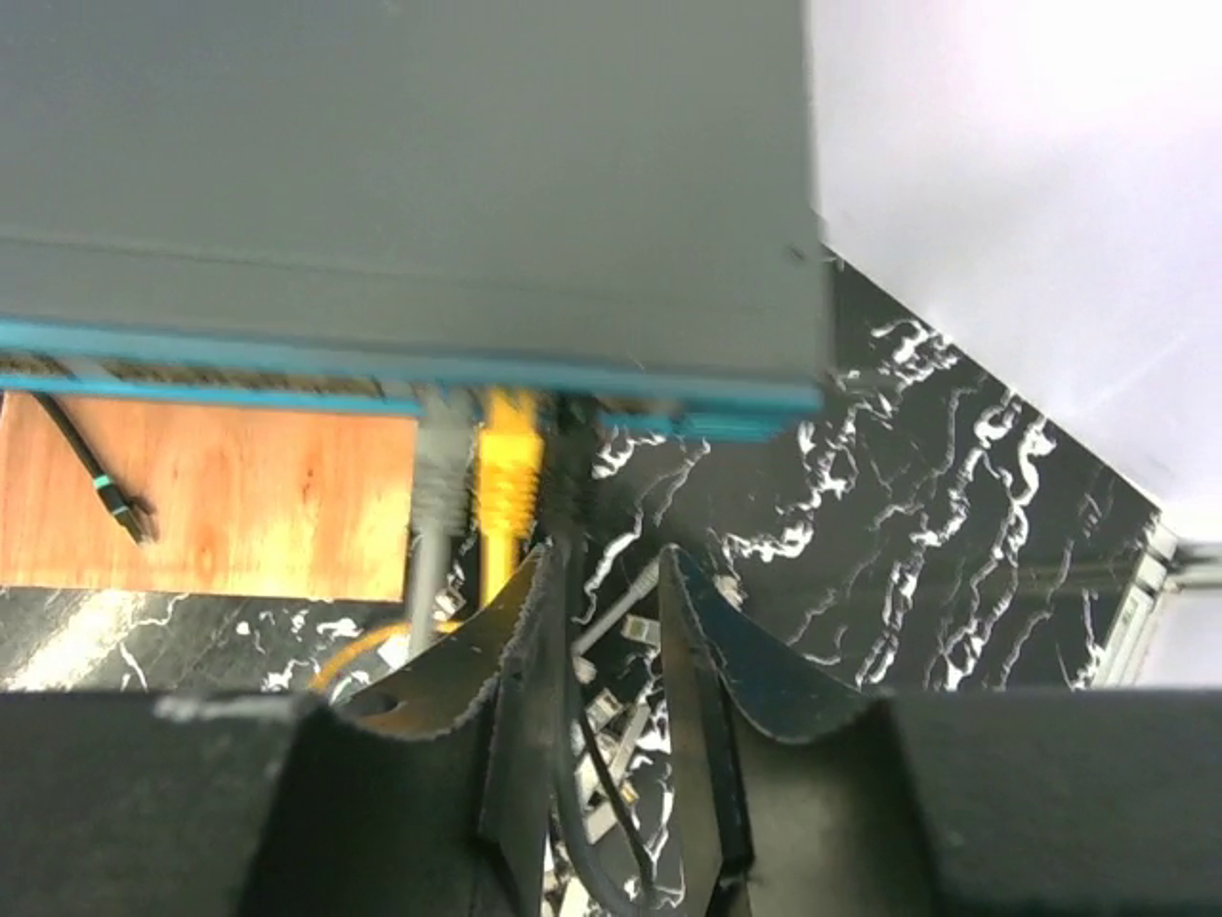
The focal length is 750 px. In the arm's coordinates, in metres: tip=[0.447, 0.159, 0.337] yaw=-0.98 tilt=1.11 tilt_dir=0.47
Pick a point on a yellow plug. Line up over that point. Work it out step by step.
Yellow plug: pixel (510, 444)
Where the gripper would land: (608, 564)
Error right in the picture ≈ -0.020 m
Error up in the picture ≈ 0.026 m
Picture right, in the arm's axes = (cos(yaw), sin(yaw)) = (cos(-0.98), sin(-0.98)) = (0.557, -0.830)
Picture up, in the arm's axes = (-sin(yaw), cos(yaw)) = (0.830, 0.557)
Move = error right · picture right + error up · picture up = -0.020 · (0.557, -0.830) + 0.026 · (0.830, 0.557) = (0.010, 0.031) m
Goal = tip + move = (0.447, 0.159) + (0.010, 0.031) = (0.457, 0.190) m
Distance to move = √(0.010² + 0.031²) = 0.033 m
Lined up to begin with (within 0.02 m)? 0.033 ≥ 0.02, so no
